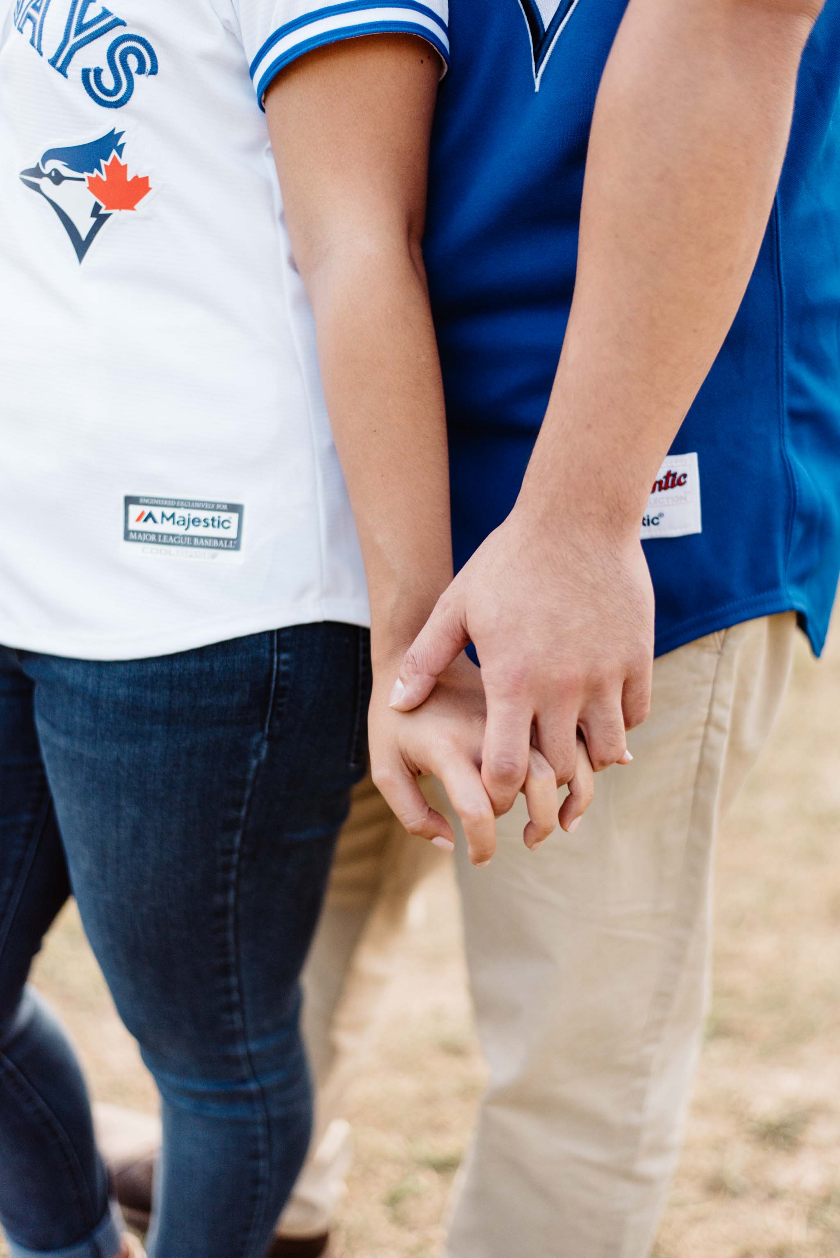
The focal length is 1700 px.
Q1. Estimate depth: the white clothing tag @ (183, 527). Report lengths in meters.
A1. About 1.002 m from the camera.

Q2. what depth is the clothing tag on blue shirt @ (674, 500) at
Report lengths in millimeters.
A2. About 1035 mm.

